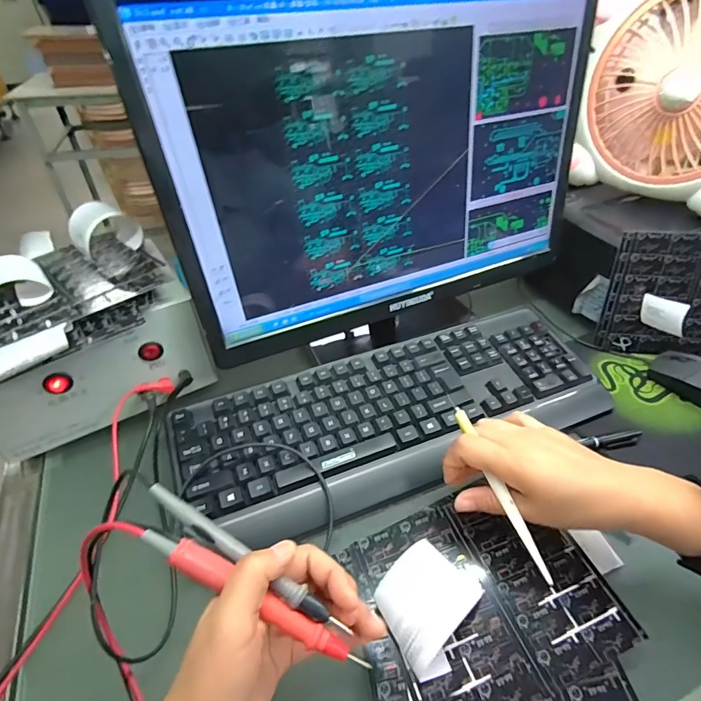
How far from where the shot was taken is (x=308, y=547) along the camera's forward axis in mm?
270

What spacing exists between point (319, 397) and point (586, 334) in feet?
1.165

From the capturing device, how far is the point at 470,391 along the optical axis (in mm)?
451

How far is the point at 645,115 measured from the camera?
508 millimetres

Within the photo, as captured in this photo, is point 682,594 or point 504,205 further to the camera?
point 504,205

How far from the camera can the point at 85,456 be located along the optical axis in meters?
0.458

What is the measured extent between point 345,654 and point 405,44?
44.8 cm

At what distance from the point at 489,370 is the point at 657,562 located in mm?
223

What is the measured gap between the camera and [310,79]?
0.362 m

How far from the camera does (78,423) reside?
437mm

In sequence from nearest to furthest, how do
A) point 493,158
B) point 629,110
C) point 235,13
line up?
1. point 235,13
2. point 493,158
3. point 629,110

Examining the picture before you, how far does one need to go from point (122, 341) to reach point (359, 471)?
0.248m

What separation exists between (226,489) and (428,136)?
0.370m

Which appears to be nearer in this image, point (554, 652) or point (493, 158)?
point (554, 652)

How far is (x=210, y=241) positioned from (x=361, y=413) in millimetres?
205

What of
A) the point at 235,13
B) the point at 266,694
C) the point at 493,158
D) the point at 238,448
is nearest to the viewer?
the point at 266,694

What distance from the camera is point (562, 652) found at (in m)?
0.282

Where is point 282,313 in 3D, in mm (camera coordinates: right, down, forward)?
(-67, -35, 445)

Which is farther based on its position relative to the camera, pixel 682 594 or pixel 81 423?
pixel 81 423

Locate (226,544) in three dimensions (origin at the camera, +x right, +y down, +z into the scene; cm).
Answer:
(-7.2, 11.4, 25.5)

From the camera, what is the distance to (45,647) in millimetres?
312

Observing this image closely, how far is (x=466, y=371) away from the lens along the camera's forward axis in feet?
1.526

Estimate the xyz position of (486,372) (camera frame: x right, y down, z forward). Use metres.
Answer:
(0.147, 0.025, 0.466)
